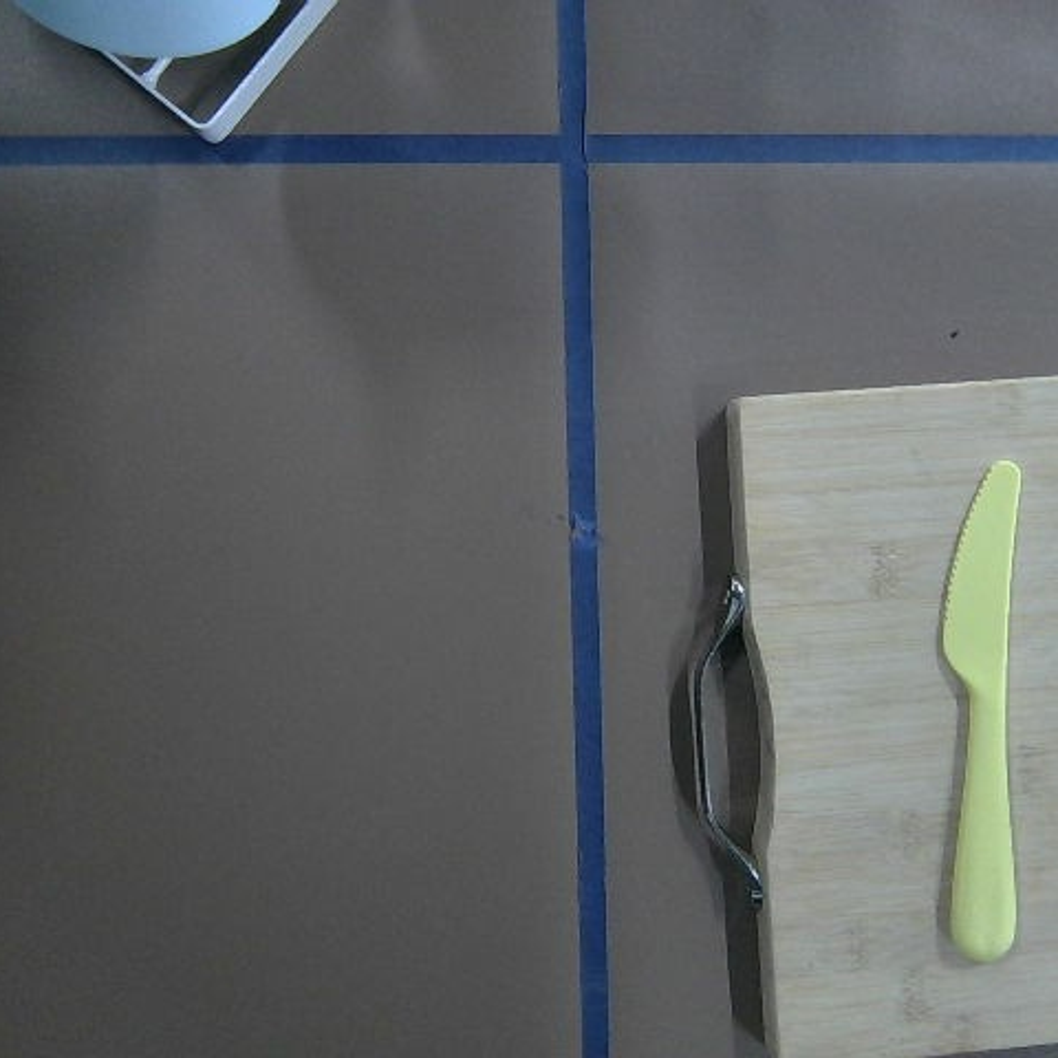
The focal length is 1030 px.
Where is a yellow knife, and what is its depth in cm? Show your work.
Location: (979, 706)
Edge pixels: (977, 962), (982, 479)
Span in pixels = sqrt((982 - 977)^2 + (962 - 479)^2) = 483 px
True span ≈ 17.1 cm
Depth = focal length * true span / span in pixels = 1030 * 17.1 / 483 = 36.5 cm
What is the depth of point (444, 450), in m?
0.361
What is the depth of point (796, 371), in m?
0.369
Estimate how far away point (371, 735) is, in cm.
36.1
